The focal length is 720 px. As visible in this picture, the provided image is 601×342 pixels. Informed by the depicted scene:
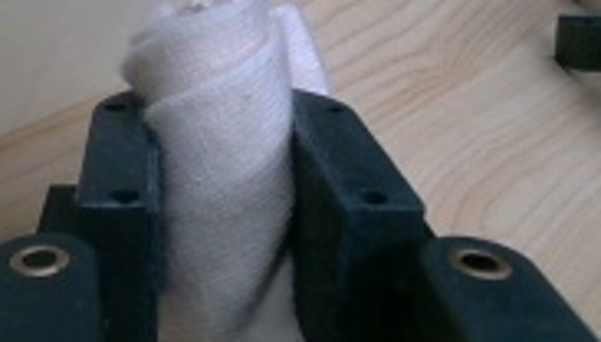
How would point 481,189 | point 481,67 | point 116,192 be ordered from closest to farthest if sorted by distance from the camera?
1. point 116,192
2. point 481,189
3. point 481,67

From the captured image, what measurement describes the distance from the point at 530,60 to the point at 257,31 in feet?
0.825

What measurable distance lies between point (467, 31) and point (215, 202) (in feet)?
0.791

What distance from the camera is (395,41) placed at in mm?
282

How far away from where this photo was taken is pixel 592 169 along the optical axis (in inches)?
11.91

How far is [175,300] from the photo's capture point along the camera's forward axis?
0.298ft

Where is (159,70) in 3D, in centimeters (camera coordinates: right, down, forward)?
(-1.8, -1.3, 8.9)

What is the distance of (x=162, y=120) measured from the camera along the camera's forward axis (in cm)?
8.9

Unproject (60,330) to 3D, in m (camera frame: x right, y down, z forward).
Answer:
(-0.020, 0.014, 0.059)

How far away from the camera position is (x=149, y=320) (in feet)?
0.259

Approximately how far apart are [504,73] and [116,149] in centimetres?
24.7

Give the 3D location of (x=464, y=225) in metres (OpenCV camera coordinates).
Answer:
(0.051, 0.017, 0.250)

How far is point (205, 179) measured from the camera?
0.089 m

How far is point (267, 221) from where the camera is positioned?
9.3 cm

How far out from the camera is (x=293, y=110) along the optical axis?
0.099m

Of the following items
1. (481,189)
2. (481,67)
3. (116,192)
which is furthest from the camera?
(481,67)

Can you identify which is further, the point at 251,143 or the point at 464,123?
the point at 464,123

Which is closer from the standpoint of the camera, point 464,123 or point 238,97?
point 238,97

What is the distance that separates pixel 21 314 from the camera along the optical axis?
0.060m

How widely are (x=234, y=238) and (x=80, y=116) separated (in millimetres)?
118
